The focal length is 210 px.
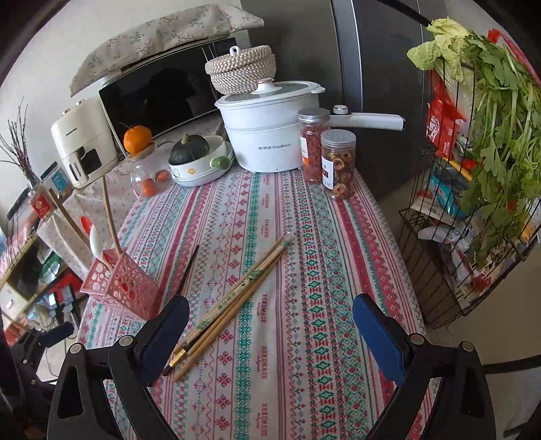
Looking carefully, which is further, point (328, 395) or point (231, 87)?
point (231, 87)

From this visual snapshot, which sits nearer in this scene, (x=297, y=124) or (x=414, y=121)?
(x=297, y=124)

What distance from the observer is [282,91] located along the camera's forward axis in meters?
0.34

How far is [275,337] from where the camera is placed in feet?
0.74

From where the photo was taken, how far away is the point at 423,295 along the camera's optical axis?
40.8cm

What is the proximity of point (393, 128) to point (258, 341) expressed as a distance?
1.656 feet

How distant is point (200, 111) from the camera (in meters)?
0.54

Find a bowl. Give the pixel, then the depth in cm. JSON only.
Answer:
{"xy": [200, 169], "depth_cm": 42.5}

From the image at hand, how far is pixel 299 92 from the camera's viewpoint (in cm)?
30.7

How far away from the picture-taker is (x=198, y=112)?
1.775 feet

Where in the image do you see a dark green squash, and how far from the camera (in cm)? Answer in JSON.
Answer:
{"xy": [189, 149], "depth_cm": 42.0}

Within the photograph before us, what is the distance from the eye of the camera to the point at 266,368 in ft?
0.66

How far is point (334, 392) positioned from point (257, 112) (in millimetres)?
427

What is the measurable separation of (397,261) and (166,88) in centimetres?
70.0

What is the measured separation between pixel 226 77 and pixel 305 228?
37.3 cm

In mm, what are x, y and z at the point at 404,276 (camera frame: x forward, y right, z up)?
(242, 183, -53)

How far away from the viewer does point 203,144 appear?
17.26 inches

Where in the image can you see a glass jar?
(149, 176)

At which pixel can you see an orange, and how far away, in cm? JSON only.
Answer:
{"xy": [137, 139], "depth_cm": 39.7}

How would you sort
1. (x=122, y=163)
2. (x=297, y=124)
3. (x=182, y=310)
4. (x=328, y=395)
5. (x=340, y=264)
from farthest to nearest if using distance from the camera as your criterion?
(x=122, y=163)
(x=297, y=124)
(x=340, y=264)
(x=328, y=395)
(x=182, y=310)

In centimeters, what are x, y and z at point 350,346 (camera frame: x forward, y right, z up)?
(20.1, 8.8, -12.1)

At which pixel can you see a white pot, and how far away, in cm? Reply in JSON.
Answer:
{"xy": [271, 135], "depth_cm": 36.3}
